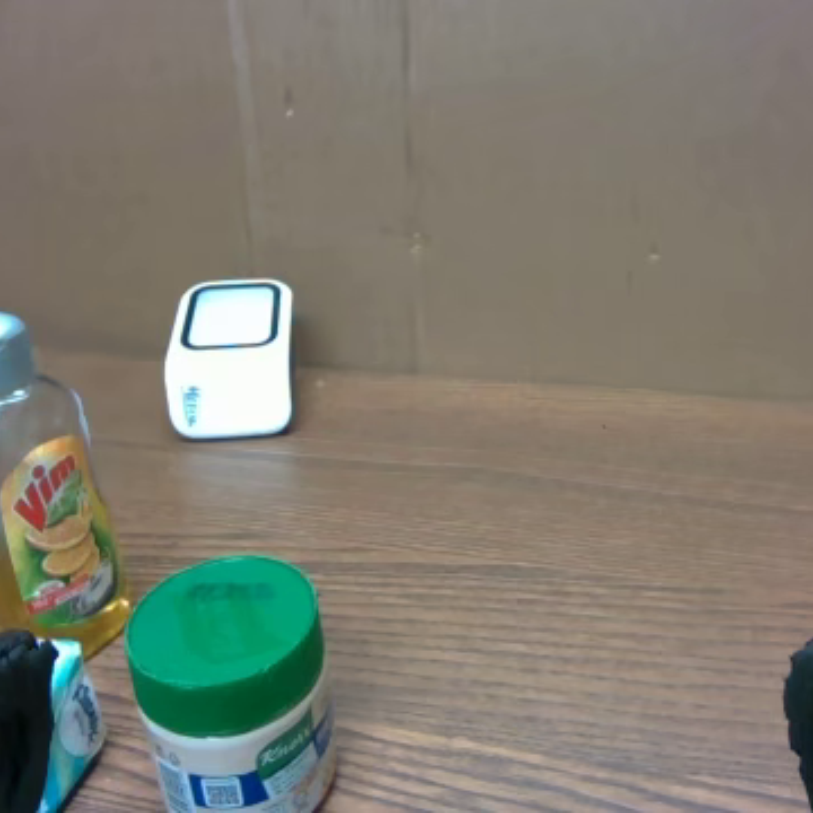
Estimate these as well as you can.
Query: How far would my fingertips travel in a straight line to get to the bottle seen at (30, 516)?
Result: 10.8in
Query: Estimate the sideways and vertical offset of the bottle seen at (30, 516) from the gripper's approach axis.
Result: Left 6.9in, then down 4.0in
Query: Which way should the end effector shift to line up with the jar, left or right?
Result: Left
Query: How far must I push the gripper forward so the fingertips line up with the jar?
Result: 4.7in
